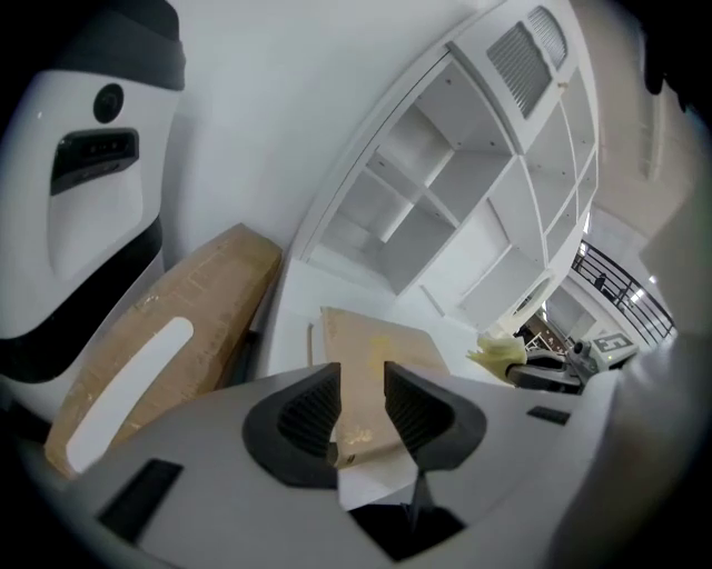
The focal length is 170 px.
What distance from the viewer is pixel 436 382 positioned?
6.5cm

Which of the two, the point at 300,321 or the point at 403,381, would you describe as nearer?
the point at 403,381

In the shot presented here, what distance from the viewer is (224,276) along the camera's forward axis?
0.28 metres

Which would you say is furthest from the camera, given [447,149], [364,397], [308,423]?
[447,149]

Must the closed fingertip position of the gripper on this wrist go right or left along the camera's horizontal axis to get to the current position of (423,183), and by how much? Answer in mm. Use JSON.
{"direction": "right", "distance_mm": 117}

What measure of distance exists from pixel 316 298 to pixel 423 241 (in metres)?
0.33

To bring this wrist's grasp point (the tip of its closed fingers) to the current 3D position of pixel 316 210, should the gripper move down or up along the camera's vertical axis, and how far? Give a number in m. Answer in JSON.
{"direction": "up", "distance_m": 0.193}

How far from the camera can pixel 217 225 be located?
446 mm

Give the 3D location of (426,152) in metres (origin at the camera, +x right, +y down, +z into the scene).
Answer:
(0.221, -0.426, 0.445)

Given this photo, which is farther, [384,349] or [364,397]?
[384,349]

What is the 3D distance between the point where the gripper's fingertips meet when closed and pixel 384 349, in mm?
95

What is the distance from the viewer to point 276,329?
0.18m

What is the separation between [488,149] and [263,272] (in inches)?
26.08

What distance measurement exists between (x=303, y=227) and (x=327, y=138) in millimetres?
280

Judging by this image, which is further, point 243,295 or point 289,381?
point 243,295

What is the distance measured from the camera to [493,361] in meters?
0.17

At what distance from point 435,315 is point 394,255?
0.29 metres

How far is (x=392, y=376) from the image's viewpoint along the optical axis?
0.09 meters

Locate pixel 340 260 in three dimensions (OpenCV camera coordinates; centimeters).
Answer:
(-4.6, -5.7, 42.6)

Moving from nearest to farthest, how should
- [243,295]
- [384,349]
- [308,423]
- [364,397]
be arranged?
[308,423] < [364,397] < [384,349] < [243,295]

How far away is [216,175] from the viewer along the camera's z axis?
368 mm

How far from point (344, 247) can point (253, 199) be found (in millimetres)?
326

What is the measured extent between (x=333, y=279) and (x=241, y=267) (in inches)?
8.19

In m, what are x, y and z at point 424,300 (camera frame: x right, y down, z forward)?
(0.264, 0.073, 0.647)

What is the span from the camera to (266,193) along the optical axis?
0.44m

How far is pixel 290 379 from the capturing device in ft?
0.23

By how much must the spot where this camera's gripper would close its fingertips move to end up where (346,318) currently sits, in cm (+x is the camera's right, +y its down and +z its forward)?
(-2.3, -1.0, 9.1)
